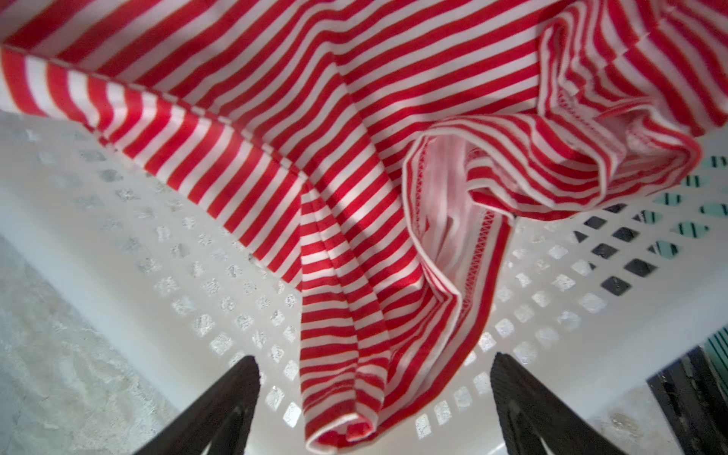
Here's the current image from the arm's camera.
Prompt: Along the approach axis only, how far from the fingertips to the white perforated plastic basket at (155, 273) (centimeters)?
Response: around 2.5 cm

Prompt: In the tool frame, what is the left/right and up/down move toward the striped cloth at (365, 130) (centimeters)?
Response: left 0.1 cm, then up 6.9 cm

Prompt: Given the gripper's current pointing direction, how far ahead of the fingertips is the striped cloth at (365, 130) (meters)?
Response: around 0.071 m

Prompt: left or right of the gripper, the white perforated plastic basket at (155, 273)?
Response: left

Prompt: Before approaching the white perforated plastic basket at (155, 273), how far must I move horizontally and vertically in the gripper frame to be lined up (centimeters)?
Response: left 8.8 cm, then up 2.3 cm

